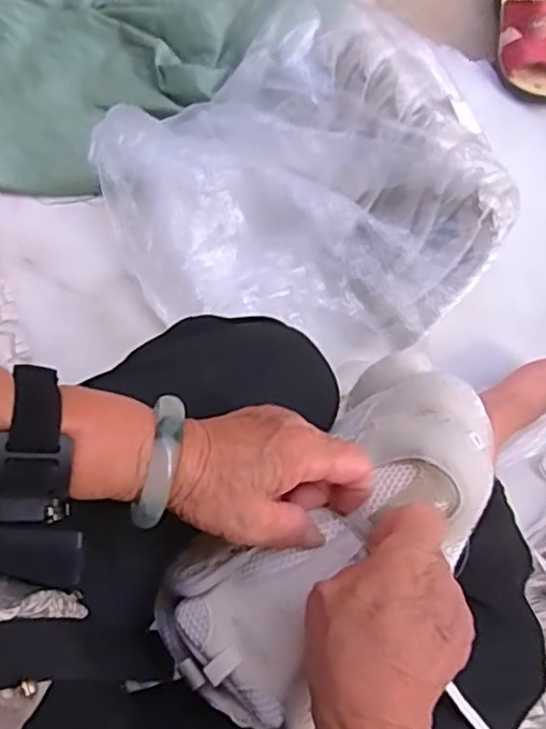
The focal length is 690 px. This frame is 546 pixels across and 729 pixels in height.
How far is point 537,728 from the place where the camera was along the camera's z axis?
0.709 m

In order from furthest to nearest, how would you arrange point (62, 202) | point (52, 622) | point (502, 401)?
point (62, 202)
point (502, 401)
point (52, 622)

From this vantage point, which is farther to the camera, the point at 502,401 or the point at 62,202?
the point at 62,202

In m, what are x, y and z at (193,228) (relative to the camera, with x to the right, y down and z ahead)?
(-0.085, -0.139, 0.713)

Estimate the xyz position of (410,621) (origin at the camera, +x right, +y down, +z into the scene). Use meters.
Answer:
(0.060, 0.115, 0.308)

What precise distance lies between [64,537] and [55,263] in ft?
2.167

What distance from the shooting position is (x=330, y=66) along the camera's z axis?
84.9 centimetres

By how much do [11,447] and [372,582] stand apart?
0.565 ft

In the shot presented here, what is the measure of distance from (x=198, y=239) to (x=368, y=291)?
19.0 cm

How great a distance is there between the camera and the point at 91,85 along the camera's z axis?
98.7 centimetres

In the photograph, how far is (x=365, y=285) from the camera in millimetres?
752

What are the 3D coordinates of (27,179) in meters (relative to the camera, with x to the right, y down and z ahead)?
(-0.344, -0.255, 0.939)

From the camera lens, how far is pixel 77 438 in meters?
0.299

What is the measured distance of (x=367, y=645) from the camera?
0.983 feet

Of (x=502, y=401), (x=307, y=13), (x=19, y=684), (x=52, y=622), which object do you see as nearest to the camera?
(x=19, y=684)

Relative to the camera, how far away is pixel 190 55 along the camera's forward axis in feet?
3.133

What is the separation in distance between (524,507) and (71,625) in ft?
2.055

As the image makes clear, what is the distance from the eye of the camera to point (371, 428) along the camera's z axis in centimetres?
41.2

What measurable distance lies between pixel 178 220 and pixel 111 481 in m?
0.457

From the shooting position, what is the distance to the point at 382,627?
0.993ft

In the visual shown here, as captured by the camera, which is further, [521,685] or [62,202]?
[62,202]

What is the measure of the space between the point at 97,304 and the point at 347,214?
348mm
